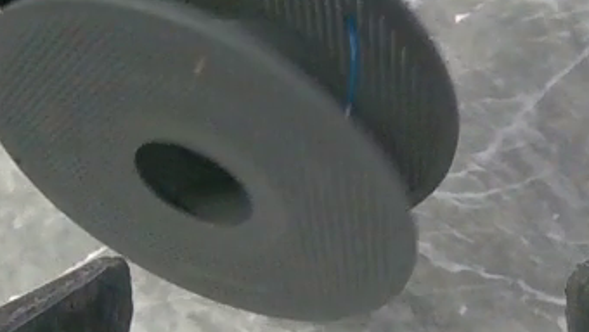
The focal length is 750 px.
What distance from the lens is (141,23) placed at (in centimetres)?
25.6

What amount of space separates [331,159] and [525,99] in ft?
0.745

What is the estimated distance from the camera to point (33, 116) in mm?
323

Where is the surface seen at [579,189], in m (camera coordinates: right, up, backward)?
(0.165, -0.013, -0.419)

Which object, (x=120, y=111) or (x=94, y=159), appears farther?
(x=94, y=159)

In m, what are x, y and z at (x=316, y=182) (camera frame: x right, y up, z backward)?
(0.009, -0.006, -0.284)

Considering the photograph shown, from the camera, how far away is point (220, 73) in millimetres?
259

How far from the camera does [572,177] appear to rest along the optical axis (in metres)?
0.422

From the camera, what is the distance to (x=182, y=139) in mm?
299

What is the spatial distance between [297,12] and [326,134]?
0.190 feet

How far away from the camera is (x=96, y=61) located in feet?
0.923

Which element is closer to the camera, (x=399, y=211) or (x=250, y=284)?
(x=399, y=211)

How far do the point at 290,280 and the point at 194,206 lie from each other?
54 millimetres

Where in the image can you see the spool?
(201, 177)

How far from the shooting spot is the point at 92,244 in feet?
1.640

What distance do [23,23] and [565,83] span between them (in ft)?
1.022

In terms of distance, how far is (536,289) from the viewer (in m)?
0.403

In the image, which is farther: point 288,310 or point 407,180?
point 288,310

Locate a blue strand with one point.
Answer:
[352, 64]
